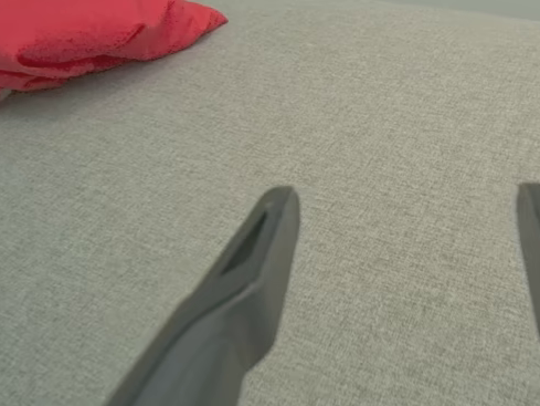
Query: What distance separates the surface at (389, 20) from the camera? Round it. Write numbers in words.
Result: Seventeen inches.
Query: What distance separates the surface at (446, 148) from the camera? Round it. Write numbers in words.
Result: Eleven inches.
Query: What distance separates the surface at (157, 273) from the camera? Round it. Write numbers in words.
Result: Eleven inches.
